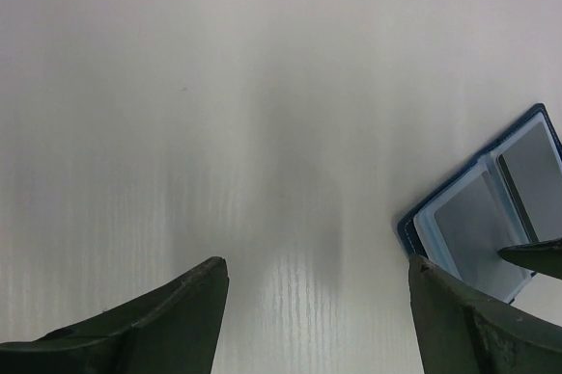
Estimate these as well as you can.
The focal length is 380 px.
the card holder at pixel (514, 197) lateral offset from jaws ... Right: 13.2 cm.
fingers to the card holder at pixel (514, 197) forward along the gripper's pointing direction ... 9.2 cm.
